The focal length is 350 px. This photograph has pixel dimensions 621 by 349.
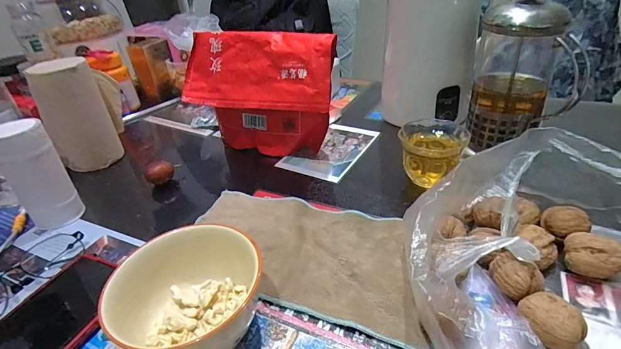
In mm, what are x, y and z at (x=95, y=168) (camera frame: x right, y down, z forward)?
(-352, -10, 578)

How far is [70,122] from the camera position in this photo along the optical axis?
1.679 feet

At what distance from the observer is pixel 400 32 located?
20.85 inches

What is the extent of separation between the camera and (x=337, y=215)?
0.397 meters

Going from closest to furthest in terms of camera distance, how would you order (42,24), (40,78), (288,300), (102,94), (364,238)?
(288,300)
(364,238)
(40,78)
(102,94)
(42,24)

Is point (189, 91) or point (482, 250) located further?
point (189, 91)

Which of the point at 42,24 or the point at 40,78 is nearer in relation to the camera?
the point at 40,78

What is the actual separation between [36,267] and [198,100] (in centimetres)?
27.8

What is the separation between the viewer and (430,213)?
27.6 centimetres

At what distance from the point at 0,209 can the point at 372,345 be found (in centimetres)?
51.0

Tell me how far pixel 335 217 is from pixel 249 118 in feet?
0.663

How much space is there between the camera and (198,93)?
1.667ft

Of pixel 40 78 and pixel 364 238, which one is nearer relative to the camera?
pixel 364 238

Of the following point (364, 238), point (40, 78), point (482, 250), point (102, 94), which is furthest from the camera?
point (102, 94)

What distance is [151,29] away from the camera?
800 millimetres

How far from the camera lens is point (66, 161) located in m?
0.531

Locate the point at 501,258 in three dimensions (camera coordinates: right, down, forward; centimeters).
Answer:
(16.0, 7.1, 29.5)

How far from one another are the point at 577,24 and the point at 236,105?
1015mm

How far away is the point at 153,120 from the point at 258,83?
303 mm

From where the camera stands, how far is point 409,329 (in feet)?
0.908

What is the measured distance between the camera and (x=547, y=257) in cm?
30.3

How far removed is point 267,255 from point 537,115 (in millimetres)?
369

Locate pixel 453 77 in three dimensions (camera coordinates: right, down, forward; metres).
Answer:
(0.213, -0.145, 0.525)
